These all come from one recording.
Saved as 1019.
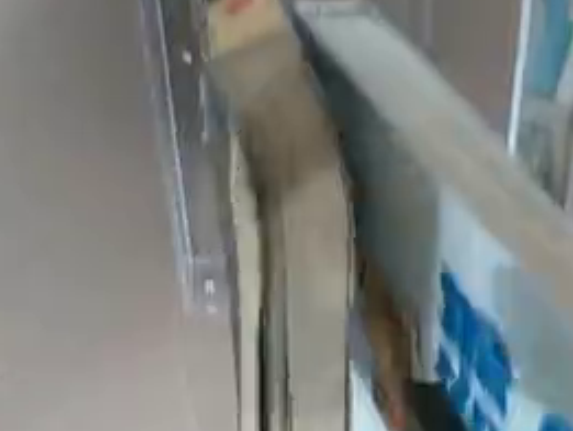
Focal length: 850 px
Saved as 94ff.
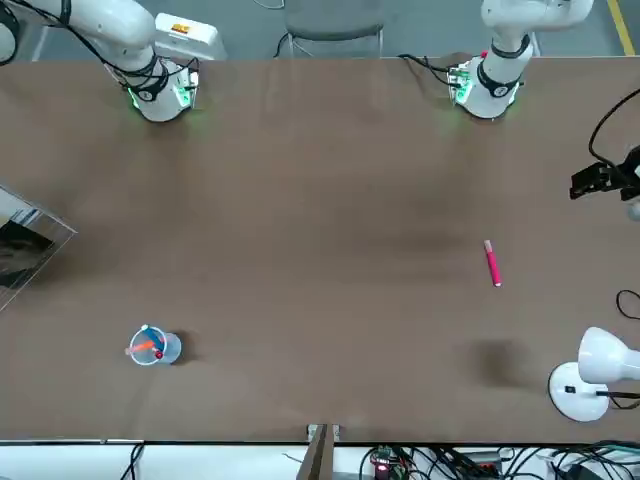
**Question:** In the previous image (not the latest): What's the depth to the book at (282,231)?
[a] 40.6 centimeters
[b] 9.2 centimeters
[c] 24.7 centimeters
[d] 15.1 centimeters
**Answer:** [d]

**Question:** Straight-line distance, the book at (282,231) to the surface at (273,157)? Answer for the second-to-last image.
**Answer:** 1.6 centimeters

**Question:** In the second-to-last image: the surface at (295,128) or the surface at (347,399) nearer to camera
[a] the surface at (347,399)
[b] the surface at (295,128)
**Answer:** [b]

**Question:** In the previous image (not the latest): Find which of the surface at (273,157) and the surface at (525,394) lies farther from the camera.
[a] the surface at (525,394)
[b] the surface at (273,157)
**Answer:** [a]

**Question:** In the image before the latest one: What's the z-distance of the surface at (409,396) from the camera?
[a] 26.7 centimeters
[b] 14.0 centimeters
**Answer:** [b]

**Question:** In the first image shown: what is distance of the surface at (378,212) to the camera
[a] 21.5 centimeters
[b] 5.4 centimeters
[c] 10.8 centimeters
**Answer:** [a]

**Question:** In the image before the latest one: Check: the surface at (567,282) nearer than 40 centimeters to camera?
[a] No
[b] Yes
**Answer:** [b]

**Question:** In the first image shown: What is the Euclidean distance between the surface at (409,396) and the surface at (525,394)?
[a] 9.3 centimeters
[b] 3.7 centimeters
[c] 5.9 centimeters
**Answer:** [b]

